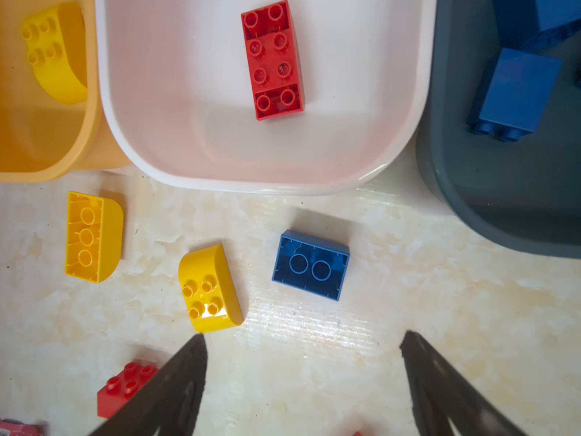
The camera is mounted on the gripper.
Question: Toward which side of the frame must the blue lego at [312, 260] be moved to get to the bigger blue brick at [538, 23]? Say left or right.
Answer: Right.

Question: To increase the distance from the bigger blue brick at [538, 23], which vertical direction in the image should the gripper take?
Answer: Down.

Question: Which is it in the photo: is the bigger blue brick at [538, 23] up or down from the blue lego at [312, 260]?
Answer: Up.

